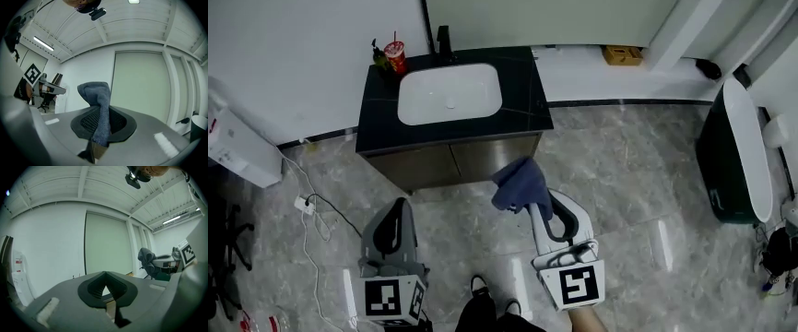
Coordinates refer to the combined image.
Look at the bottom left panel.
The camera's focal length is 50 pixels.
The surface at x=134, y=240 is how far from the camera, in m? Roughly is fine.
1.57 m
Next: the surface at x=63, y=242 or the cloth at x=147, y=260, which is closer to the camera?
The cloth at x=147, y=260
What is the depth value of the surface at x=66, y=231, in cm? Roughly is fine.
81 cm
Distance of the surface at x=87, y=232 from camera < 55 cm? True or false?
False
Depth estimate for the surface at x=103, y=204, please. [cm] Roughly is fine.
113 cm
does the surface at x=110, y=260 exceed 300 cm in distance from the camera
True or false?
False
